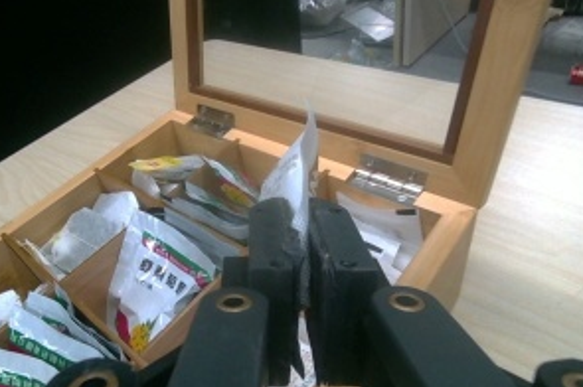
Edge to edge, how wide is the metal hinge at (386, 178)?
2 cm
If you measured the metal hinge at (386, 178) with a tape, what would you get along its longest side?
4 cm
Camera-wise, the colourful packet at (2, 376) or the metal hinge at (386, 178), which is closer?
the colourful packet
